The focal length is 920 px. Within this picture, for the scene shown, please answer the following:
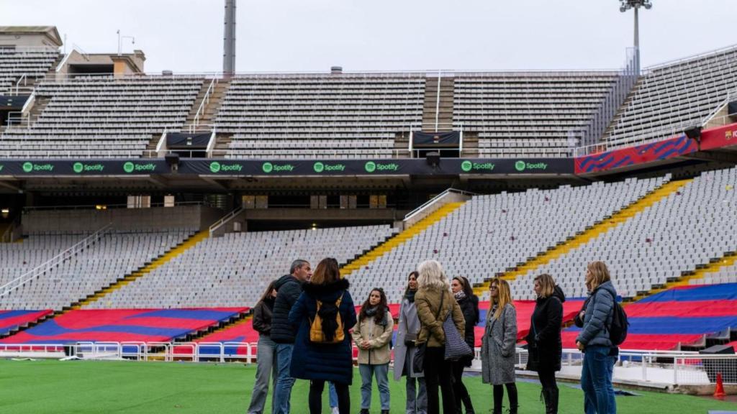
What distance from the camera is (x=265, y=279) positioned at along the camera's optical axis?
33.7m

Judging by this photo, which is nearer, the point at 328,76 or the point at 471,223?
the point at 471,223

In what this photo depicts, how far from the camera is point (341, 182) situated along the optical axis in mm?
40000

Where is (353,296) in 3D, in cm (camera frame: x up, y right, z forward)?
(-296, -49, 3058)

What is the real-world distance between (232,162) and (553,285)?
94.2 ft

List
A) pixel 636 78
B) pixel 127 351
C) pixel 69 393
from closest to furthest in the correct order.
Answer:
1. pixel 69 393
2. pixel 127 351
3. pixel 636 78

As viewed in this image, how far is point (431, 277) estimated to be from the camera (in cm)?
862

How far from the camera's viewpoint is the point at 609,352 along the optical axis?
9.07m

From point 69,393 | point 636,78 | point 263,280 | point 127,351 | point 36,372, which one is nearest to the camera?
point 69,393

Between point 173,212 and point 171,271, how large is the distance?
5.86m

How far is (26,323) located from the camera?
106 ft

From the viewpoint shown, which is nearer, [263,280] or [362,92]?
[263,280]

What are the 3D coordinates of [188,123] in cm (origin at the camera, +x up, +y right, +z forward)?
(388, -834, 4278)

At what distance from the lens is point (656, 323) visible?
21094mm

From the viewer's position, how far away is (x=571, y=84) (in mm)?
43781

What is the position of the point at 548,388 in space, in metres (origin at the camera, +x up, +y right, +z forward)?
(-1.95, 1.94, 9.93)

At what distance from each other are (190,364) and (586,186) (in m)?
18.3

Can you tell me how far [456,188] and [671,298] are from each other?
712 inches

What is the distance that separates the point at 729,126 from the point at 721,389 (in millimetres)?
19987

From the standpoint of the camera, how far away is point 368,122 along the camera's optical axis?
1646 inches

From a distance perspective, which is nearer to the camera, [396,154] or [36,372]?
[36,372]

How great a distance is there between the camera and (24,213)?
42.3m

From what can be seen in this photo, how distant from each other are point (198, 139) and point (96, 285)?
342 inches
